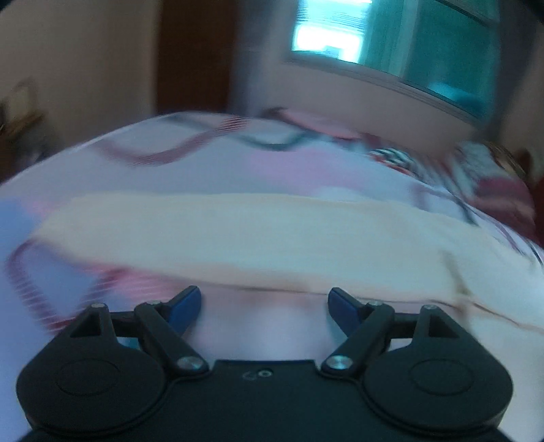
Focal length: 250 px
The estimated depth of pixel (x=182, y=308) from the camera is 11.4 cm.
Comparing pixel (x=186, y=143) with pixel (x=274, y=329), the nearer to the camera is pixel (x=274, y=329).
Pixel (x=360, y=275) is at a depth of 19.0 cm.
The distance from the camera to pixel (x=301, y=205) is 25.1 cm.
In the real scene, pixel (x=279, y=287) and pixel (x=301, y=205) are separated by 10.8 cm, point to point.
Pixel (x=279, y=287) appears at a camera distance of 16.8 cm.
